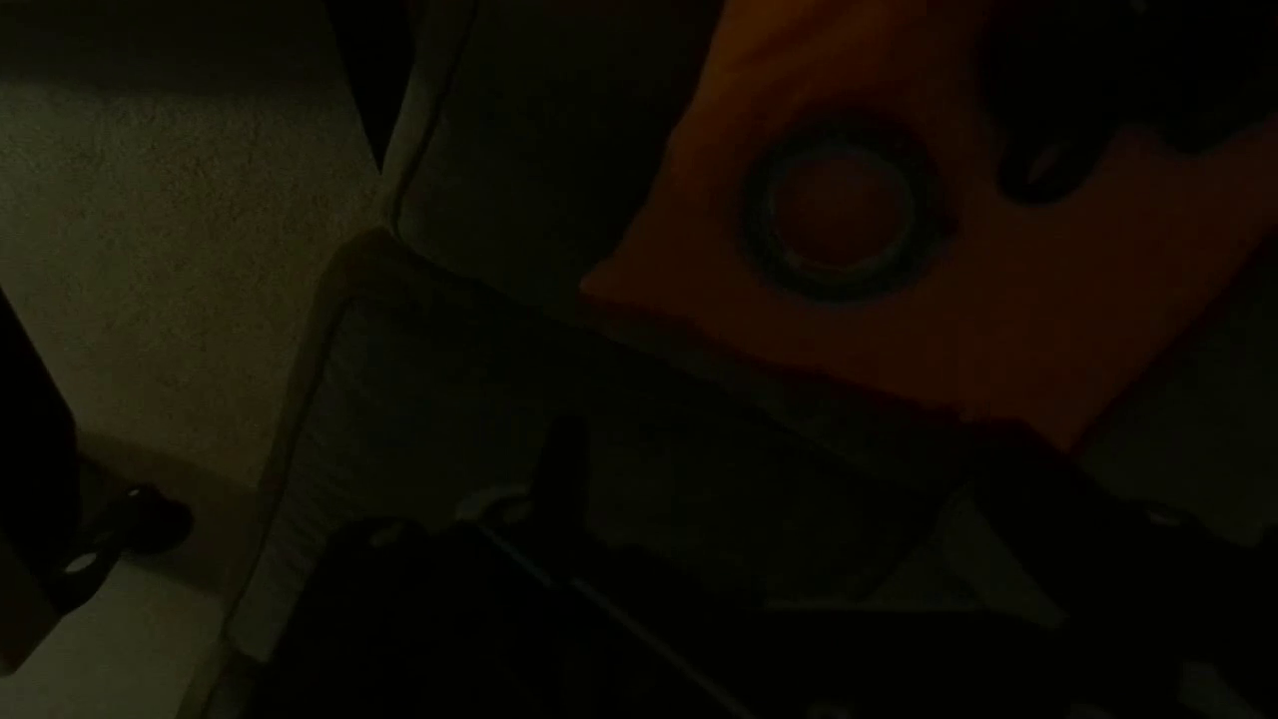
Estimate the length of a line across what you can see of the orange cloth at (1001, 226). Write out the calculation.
True size ≈ 36.1 cm
Edge pixels: (686, 113), (1208, 301)
Size in pixels = sqrt((1208 - 686)^2 + (301 - 113)^2) = 555 px
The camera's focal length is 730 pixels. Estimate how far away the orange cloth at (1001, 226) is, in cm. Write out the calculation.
Distance = focal length * true size / size in pixels = 730 * 36.1 / 555 = 47.5 cm
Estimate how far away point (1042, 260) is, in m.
0.439
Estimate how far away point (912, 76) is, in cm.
37.7
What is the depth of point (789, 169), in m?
0.404
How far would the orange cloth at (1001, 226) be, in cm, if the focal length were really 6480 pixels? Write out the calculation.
Distance = focal length * true size / size in pixels = 6480 * 36.1 / 555 = 421.5 cm
